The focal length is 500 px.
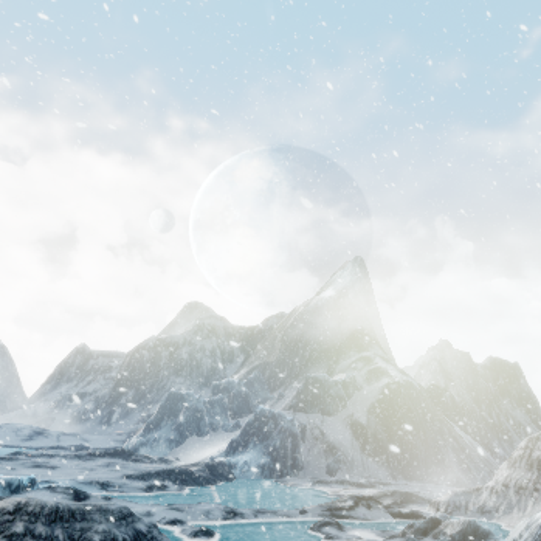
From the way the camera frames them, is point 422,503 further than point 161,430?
No

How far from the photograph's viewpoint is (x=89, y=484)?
24.0 meters

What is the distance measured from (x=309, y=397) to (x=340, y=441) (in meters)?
6.98

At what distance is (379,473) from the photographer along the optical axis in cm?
4222

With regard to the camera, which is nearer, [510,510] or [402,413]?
[510,510]

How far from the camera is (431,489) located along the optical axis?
121ft

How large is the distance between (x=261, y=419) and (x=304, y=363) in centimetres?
2210

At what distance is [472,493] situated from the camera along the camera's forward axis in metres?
25.2

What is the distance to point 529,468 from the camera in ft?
80.4

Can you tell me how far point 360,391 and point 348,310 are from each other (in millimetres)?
19924

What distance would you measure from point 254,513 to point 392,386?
35563 millimetres

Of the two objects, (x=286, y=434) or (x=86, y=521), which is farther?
(x=286, y=434)

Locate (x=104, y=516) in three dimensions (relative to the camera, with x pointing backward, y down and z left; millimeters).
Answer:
(-9284, 4724, 3066)

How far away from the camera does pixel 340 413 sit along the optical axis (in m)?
50.0

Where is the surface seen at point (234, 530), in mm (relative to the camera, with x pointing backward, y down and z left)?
(-16750, 9188, 1165)

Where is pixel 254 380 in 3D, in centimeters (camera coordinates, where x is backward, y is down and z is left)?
(-6467, 1515, 173)

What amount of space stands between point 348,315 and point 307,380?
21.6 metres

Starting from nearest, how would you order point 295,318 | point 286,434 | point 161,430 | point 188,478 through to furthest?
point 188,478
point 286,434
point 161,430
point 295,318

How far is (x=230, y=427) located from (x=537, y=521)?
134 ft

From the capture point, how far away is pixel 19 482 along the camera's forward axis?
62.8ft

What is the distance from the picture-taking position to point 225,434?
52137 millimetres

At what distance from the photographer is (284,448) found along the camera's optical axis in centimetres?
4213

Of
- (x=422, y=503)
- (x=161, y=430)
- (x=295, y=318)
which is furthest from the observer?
(x=295, y=318)
